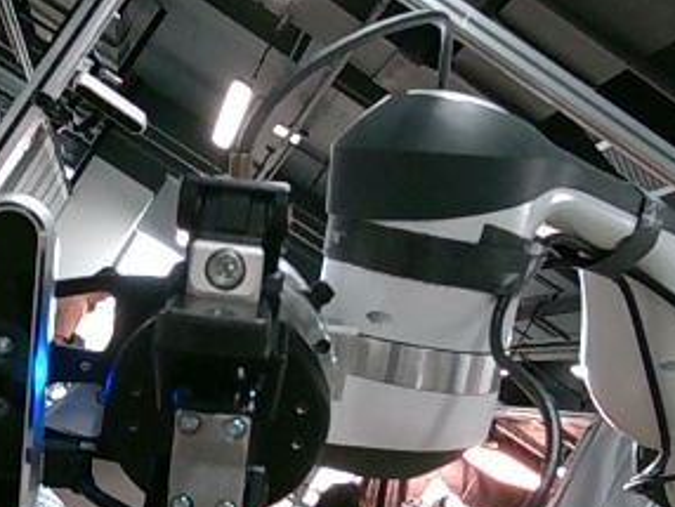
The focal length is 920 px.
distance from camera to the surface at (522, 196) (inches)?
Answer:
16.2in.
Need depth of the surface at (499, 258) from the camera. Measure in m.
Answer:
0.401m.
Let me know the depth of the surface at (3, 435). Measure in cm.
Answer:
23.3cm.
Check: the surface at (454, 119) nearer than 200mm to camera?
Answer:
Nope.
